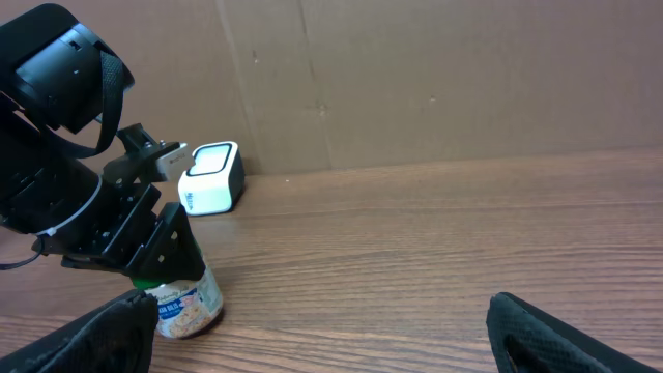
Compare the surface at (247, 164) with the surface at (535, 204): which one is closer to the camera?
the surface at (535, 204)

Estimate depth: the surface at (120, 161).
295 millimeters

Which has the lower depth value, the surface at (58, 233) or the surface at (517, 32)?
the surface at (58, 233)

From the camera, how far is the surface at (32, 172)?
213 millimeters

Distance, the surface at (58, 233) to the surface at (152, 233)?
59 millimeters

